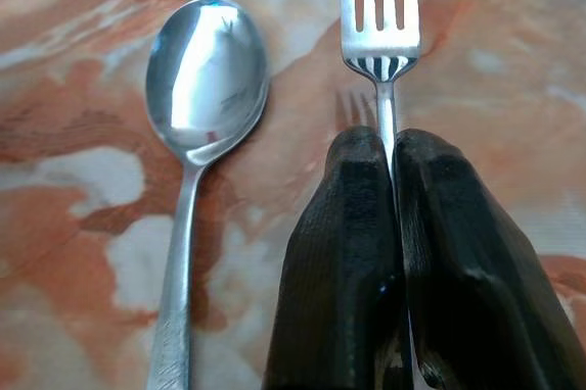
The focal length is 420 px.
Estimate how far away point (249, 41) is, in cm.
13.6
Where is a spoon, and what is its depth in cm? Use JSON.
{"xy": [208, 76], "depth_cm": 12.6}
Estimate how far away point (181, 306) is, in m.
0.106
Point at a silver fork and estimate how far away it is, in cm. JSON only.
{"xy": [382, 55], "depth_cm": 13.7}
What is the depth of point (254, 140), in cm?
13.6
